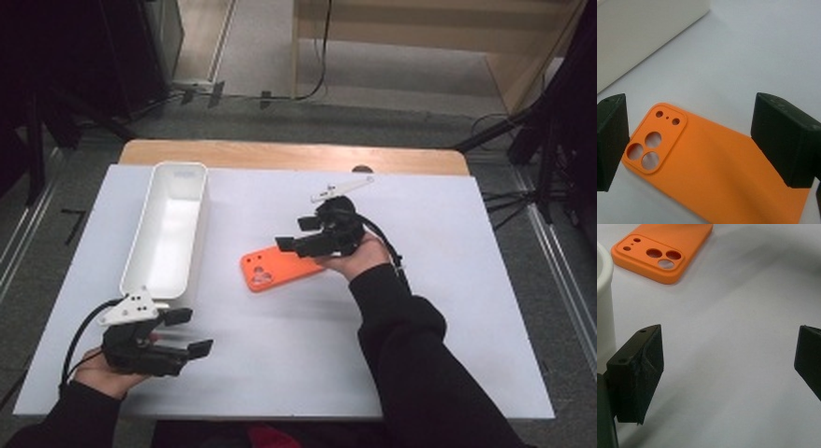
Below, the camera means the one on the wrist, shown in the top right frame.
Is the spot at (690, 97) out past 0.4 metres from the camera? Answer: no
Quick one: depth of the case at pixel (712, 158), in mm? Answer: 172 millimetres
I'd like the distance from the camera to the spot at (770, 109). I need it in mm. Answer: 97 millimetres
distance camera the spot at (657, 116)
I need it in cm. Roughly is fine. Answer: 20 centimetres
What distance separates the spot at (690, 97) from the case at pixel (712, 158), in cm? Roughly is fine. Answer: 8 centimetres
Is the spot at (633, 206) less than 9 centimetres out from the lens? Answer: no
